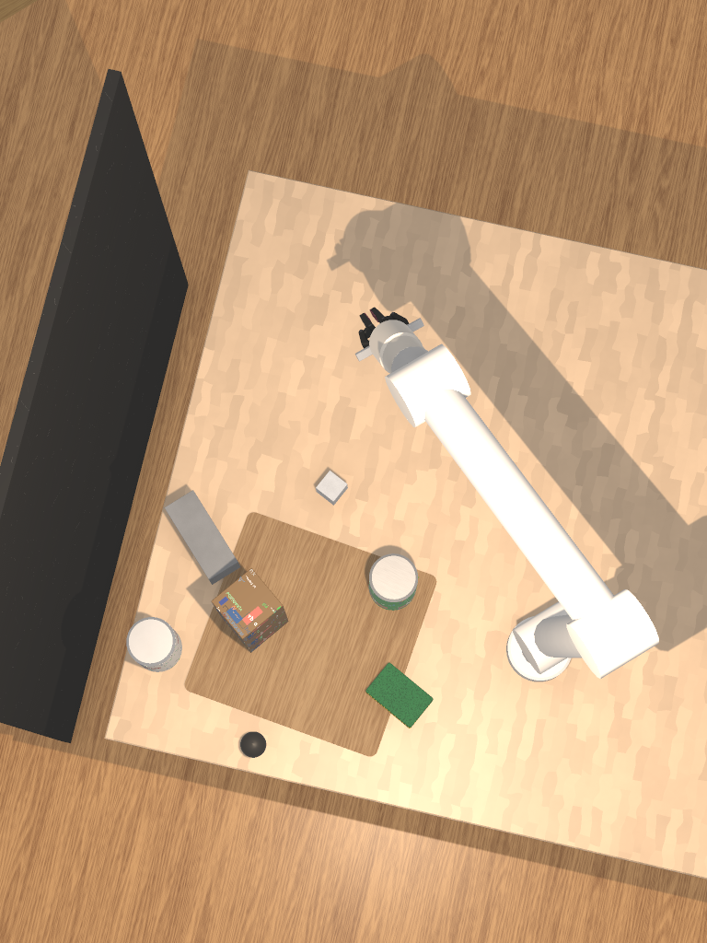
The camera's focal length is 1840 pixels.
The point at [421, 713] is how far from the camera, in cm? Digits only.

281

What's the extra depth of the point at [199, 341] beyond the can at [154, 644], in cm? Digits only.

104

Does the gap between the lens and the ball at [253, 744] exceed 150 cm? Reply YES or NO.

YES.

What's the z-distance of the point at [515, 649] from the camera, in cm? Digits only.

282

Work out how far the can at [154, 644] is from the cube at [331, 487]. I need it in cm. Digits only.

37

